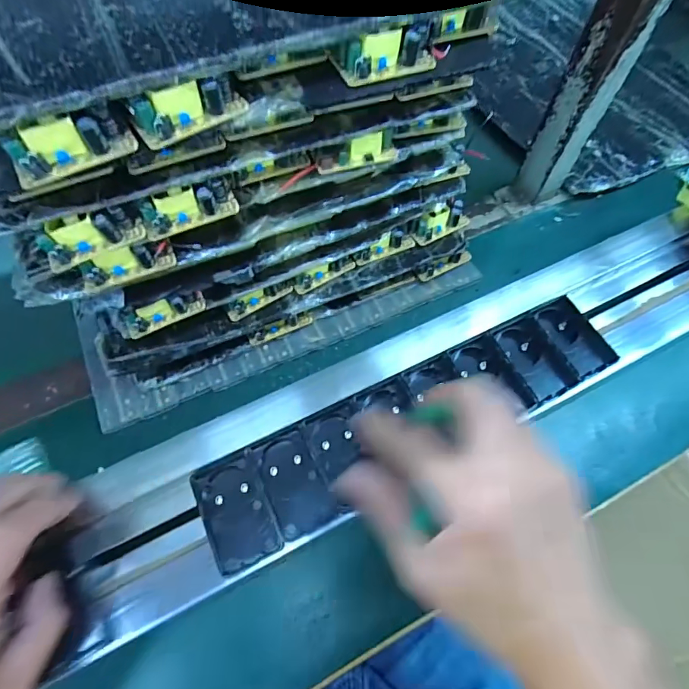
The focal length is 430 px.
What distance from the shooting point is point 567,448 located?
391mm

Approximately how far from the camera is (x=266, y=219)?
343mm

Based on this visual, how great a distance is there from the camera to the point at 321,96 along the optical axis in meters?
0.27

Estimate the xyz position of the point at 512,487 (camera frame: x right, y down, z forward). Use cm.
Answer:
(8.0, 6.8, 20.6)

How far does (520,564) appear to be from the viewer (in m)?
0.20

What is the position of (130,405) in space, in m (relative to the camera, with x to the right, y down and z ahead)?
(-0.195, 0.056, 0.393)

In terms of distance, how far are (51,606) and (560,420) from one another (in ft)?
1.35

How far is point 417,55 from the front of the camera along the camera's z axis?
0.28 metres

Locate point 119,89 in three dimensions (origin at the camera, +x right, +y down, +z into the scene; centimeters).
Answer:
(-11.6, -13.2, 22.3)

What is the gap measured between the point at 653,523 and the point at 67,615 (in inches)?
20.92

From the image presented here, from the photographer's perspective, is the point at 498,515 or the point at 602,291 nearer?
the point at 498,515

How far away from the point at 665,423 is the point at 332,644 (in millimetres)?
411

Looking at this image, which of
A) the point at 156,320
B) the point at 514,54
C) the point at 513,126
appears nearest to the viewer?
the point at 156,320

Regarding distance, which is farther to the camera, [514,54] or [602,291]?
[514,54]

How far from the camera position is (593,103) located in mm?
414

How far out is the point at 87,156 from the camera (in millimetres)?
242

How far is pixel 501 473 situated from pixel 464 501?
23mm

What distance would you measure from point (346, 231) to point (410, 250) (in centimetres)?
8.9

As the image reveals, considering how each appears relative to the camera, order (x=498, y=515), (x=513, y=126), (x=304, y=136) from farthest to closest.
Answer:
(x=513, y=126), (x=304, y=136), (x=498, y=515)

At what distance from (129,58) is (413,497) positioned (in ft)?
0.91

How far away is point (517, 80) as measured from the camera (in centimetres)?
63.0

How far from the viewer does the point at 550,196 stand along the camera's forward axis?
52.9 cm

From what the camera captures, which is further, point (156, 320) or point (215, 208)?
point (156, 320)
